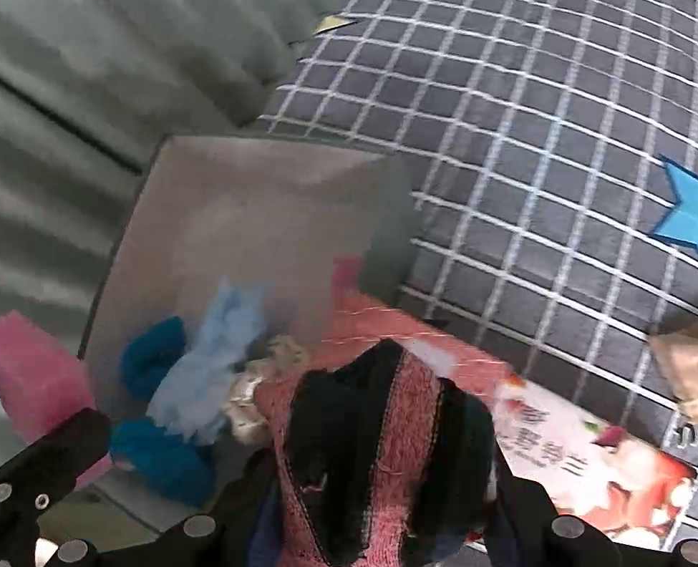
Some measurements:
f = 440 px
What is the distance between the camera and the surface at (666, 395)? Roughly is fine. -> The camera is separated from the surface at (666, 395) by 27 centimeters.
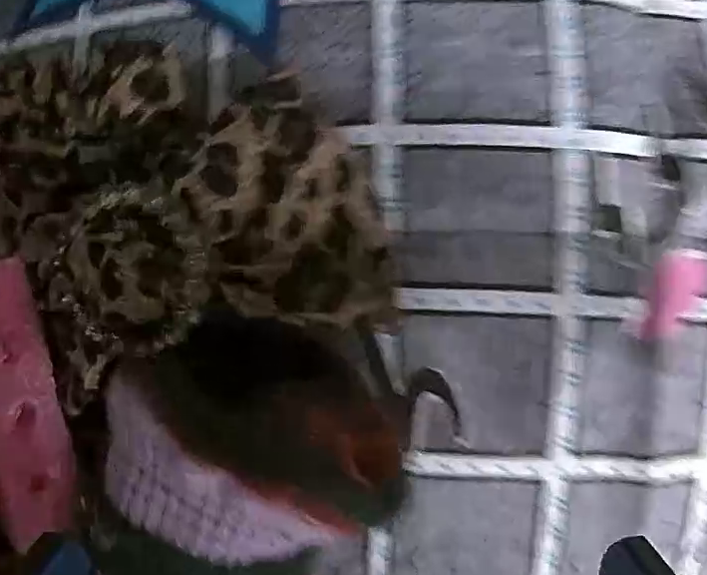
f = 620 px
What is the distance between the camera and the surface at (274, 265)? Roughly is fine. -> The camera is separated from the surface at (274, 265) by 12 centimeters.
